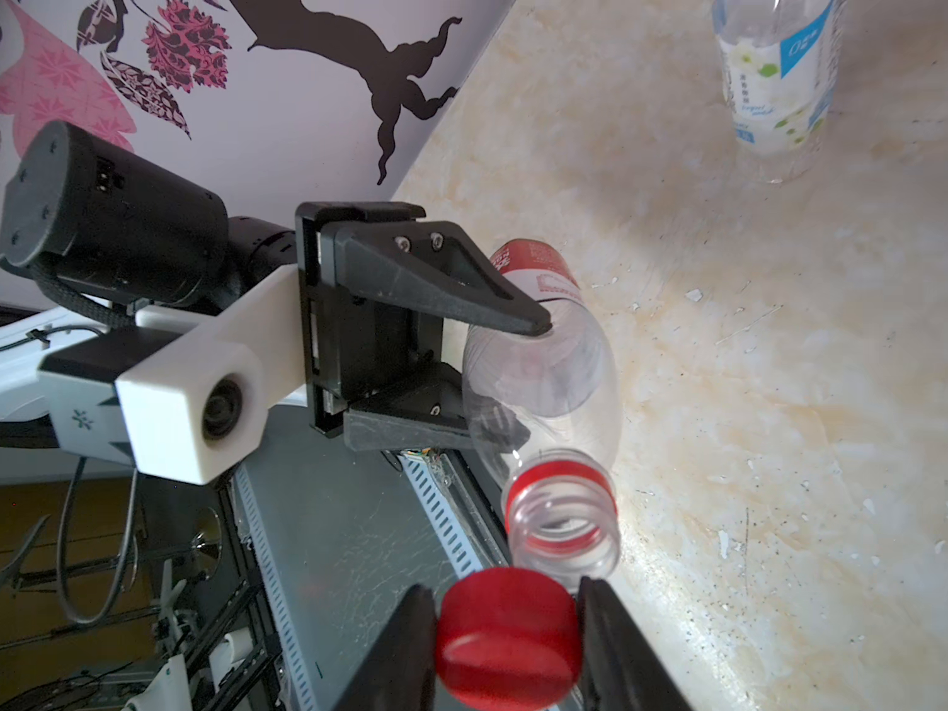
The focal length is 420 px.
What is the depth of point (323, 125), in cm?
60.2
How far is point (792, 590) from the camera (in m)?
0.329
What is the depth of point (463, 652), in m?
0.081
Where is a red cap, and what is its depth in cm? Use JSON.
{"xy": [509, 652], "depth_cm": 8.1}
